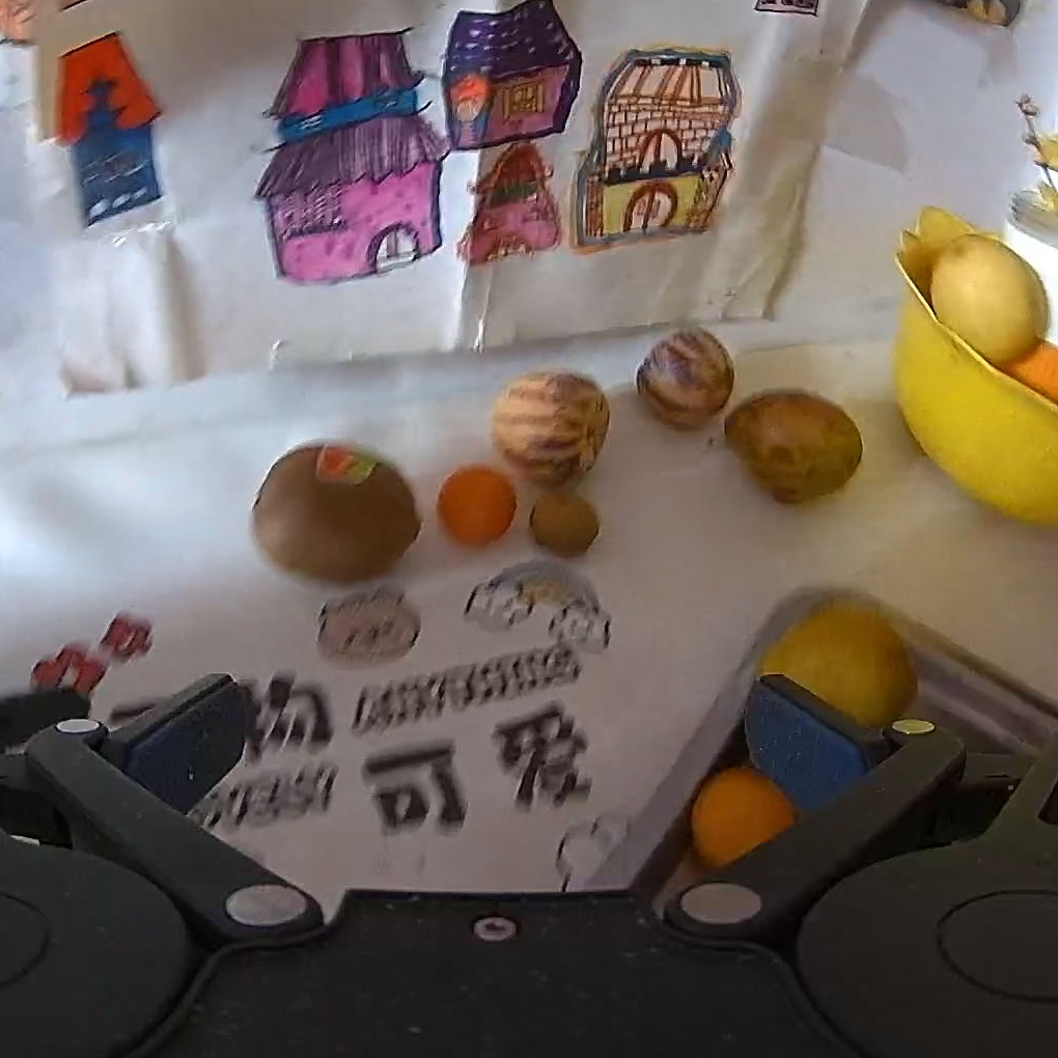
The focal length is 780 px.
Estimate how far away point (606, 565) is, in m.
0.333
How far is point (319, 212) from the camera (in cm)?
30.7
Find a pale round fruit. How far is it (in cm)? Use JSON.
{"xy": [984, 293], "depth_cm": 29.0}
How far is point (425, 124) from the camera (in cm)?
29.1
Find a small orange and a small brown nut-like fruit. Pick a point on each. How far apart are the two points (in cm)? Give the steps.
Small orange: pixel (477, 498), depth ≈ 32.3 cm
Small brown nut-like fruit: pixel (564, 522), depth ≈ 32.5 cm
Offset in the image plane ≈ 3.8 cm
Depth offset = 32.5 − 32.3 = 0.2 cm
Straight-line distance = √(offset in the image plane² + depth offset²) = √(3.8² + 0.2²) = 3.8 cm
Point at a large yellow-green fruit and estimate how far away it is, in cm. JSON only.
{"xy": [846, 652], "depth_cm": 24.7}
